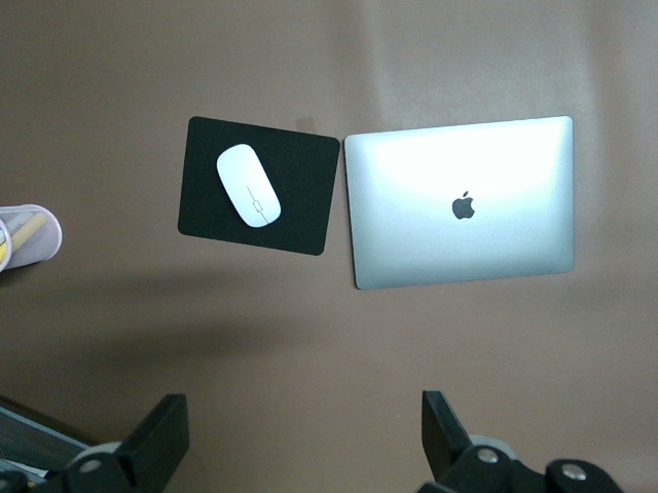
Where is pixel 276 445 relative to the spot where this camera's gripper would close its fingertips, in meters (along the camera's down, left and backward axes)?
(0.231, 0.074, -0.433)

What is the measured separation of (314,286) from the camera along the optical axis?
561mm

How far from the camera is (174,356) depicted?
579 millimetres

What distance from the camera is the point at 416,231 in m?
0.54

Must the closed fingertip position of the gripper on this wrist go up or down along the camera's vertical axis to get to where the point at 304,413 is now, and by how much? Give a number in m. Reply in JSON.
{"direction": "down", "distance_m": 0.179}

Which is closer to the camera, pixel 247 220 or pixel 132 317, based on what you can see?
pixel 247 220

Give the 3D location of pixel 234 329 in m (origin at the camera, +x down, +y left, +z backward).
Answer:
(0.112, 0.140, -0.572)

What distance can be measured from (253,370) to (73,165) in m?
0.38

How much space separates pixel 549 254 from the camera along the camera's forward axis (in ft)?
1.79

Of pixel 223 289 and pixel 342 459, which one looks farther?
pixel 342 459

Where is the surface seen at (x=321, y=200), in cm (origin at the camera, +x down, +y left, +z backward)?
(-6.8, 1.5, -54.3)

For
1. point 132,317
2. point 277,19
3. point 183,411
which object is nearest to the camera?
point 183,411

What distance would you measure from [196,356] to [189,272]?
125 millimetres

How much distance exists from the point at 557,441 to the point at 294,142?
1.910 ft

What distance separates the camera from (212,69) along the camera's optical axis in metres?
0.52

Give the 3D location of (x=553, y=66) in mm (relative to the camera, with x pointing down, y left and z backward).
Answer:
(-241, -288, -514)

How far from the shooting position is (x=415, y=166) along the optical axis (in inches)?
20.89

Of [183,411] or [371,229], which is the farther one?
[371,229]

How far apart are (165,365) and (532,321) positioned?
1.753ft

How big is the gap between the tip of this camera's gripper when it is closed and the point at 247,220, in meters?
0.40

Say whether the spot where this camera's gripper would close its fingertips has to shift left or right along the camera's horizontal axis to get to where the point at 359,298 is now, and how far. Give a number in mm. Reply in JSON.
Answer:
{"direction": "right", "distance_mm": 49}

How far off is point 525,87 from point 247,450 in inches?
25.52

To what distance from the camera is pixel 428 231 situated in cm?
54.3

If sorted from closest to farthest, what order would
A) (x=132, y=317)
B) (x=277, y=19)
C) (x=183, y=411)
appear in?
(x=183, y=411) < (x=277, y=19) < (x=132, y=317)

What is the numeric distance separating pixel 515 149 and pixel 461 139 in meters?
0.07

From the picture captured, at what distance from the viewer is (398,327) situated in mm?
568

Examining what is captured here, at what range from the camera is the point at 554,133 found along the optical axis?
524mm
